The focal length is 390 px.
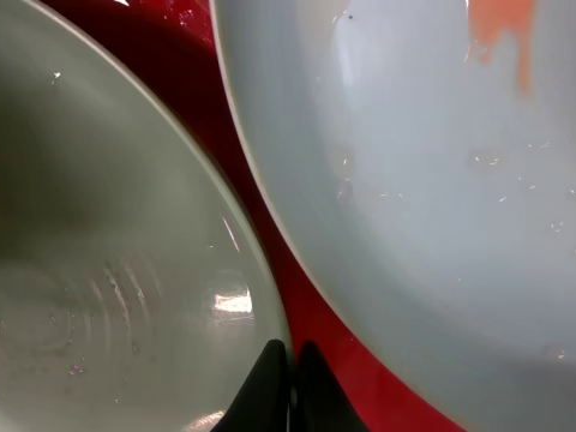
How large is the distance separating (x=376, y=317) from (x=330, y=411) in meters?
0.035

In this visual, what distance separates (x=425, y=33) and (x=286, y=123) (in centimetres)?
3.2

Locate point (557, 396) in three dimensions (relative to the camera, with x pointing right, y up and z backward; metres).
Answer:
(0.060, -0.040, -0.085)

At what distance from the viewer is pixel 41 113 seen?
0.327ft

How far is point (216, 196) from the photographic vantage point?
0.094m

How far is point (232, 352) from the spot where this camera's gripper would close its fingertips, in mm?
22

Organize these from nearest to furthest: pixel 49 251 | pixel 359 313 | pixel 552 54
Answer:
pixel 552 54, pixel 359 313, pixel 49 251

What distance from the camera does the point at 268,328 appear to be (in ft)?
0.336

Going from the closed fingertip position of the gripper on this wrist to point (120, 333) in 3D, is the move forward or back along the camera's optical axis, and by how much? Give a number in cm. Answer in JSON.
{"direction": "forward", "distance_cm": 2.4}

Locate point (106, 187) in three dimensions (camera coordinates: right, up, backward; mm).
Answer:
(-48, 7, -102)

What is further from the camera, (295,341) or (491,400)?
(295,341)

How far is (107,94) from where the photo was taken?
9.3 centimetres

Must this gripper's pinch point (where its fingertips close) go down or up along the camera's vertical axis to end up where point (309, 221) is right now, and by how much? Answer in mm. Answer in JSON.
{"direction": "up", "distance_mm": 33}

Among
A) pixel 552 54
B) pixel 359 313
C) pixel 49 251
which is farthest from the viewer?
pixel 49 251

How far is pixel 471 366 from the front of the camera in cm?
8.8

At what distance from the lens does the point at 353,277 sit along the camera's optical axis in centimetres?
9.0

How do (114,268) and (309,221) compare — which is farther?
(114,268)

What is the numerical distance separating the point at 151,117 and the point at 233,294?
0.160ft

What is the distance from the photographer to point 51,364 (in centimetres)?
13.1

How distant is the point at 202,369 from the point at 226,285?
3.0 cm

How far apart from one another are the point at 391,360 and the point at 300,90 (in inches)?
2.61

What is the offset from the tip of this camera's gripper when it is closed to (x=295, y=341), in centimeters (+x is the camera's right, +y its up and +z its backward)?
(0.1, 0.0, -1.3)

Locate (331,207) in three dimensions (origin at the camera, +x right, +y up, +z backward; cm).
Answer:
(1.0, 0.2, -8.8)

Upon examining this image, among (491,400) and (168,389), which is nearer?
(491,400)

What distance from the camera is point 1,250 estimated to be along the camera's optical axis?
4.75 inches

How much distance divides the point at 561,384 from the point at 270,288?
0.227ft

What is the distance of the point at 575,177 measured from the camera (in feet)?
0.254
